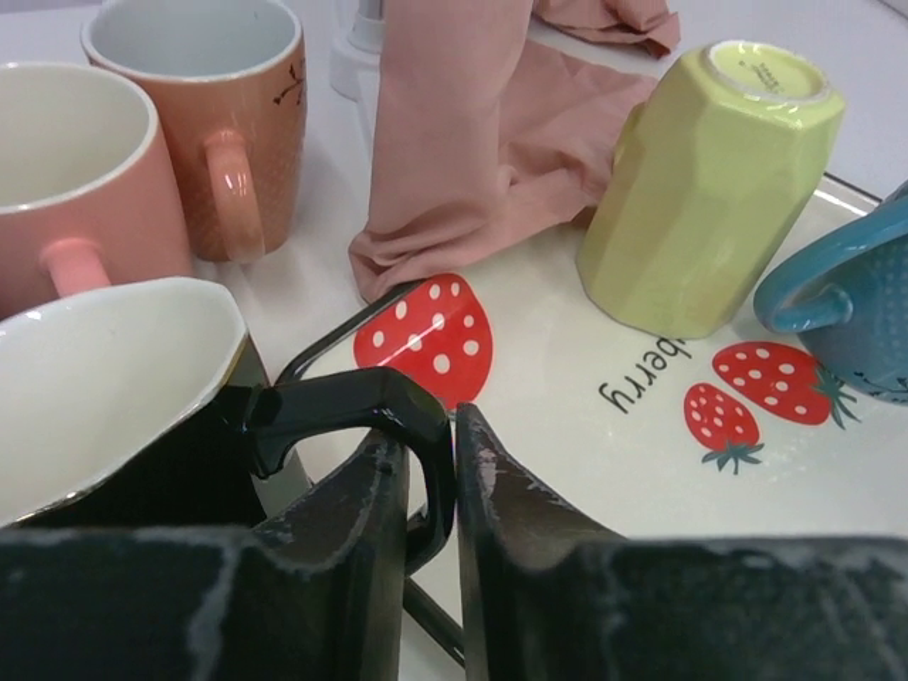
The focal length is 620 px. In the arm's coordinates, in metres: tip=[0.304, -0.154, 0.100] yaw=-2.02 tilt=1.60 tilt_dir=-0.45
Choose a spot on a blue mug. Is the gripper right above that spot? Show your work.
Blue mug: at (901, 297)
Spot straight below the gripper: (417, 559)
Error right in the picture ≈ 0.196 m
Error up in the picture ≈ 0.091 m
Picture right, in the arm's axes = (cos(yaw), sin(yaw)) = (cos(-2.02), sin(-2.02)) = (-0.434, -0.901)
Picture up, in the arm's axes = (-sin(yaw), cos(yaw)) = (0.901, -0.434)
Move = error right × picture right + error up × picture up = 0.196 × (-0.434, -0.901) + 0.091 × (0.901, -0.434) = (-0.003, -0.216) m
Goal = tip + move = (0.304, -0.154) + (-0.003, -0.216) = (0.301, -0.370) m
Length of the move = √((-0.003)² + (-0.216)²) = 0.216 m
Lined up (within 0.02 m)? 0.216 ≥ 0.02, so no
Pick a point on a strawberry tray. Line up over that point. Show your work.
Strawberry tray: at (617, 405)
Spot straight below the gripper: (417, 559)
Error right in the picture ≈ 0.086 m
Error up in the picture ≈ 0.068 m
Picture right, in the arm's axes = (cos(yaw), sin(yaw)) = (cos(-2.02), sin(-2.02)) = (-0.434, -0.901)
Picture up, in the arm's axes = (-sin(yaw), cos(yaw)) = (0.901, -0.434)
Move = error right × picture right + error up × picture up = 0.086 × (-0.434, -0.901) + 0.068 × (0.901, -0.434) = (0.024, -0.107) m
Goal = tip + move = (0.304, -0.154) + (0.024, -0.107) = (0.328, -0.261) m
Length of the move = √(0.024² + (-0.107)²) = 0.110 m
Lined up already (within 0.02 m)? 0.110 ≥ 0.02, so no
